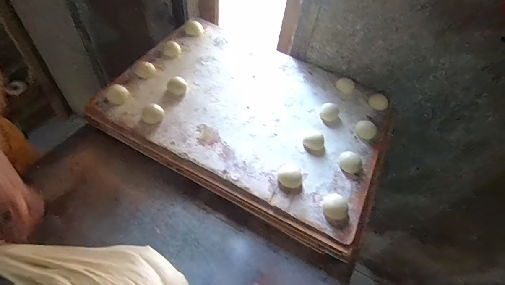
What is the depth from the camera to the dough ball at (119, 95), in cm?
60.0
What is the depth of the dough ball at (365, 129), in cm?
61.2
